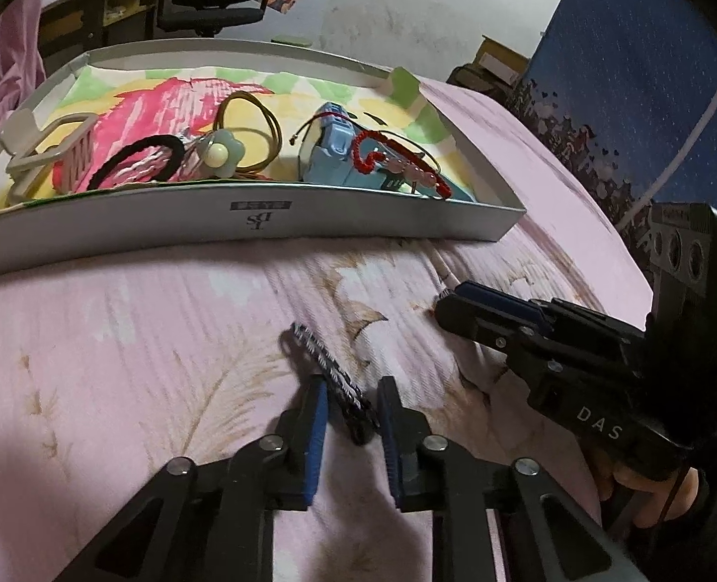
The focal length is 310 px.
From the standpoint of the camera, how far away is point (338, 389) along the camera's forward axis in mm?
98

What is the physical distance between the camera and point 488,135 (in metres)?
0.356

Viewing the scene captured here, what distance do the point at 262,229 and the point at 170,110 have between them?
0.461 ft

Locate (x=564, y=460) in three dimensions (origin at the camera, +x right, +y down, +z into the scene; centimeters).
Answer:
(9.9, 7.8, 10.5)

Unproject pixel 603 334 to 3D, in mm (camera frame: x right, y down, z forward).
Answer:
(130, 21, 122)

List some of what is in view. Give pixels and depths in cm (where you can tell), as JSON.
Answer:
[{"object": "black-and-white checkered hair clip", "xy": [317, 355], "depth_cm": 10.1}, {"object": "black hair tie", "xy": [133, 161]}, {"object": "blue watch", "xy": [337, 156], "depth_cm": 12.1}, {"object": "shallow white box", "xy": [258, 216], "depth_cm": 11.0}]

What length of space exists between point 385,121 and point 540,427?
0.270 m

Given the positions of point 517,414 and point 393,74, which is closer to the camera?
point 517,414

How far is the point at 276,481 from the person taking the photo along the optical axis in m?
0.062

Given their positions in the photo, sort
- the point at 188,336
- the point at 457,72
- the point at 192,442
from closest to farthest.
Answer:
the point at 192,442, the point at 188,336, the point at 457,72

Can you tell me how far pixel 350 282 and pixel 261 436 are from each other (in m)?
0.072

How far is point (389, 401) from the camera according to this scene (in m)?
0.093

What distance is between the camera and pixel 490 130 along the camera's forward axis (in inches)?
14.95

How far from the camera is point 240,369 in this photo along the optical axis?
87mm

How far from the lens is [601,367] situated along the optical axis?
88 mm

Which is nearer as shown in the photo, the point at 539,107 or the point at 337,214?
the point at 337,214

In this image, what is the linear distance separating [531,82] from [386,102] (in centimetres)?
122.0

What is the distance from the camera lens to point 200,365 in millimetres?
82
